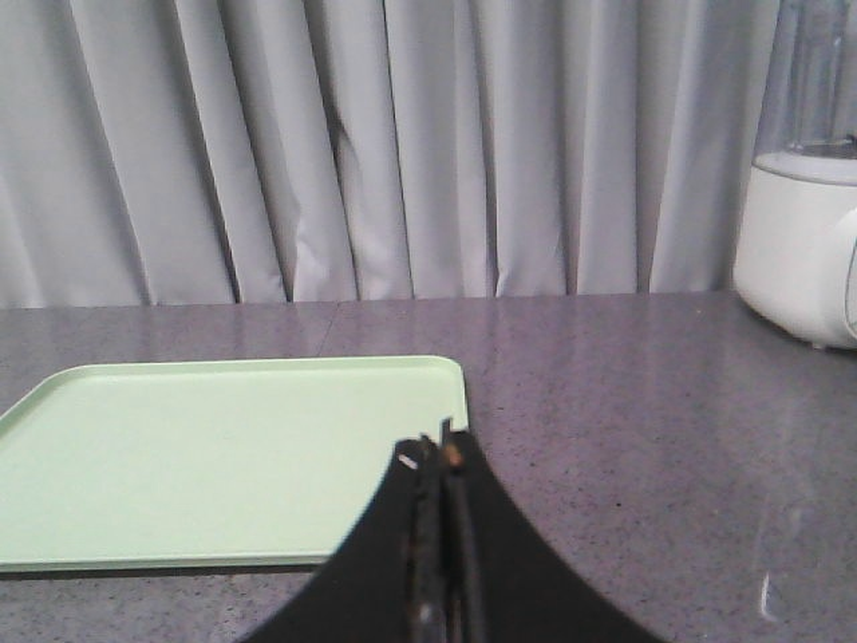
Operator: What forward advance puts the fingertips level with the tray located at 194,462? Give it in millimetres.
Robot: 314 millimetres or so.
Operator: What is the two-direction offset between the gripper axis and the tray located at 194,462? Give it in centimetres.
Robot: Shift 17.3 centimetres to the left and 20.6 centimetres down.
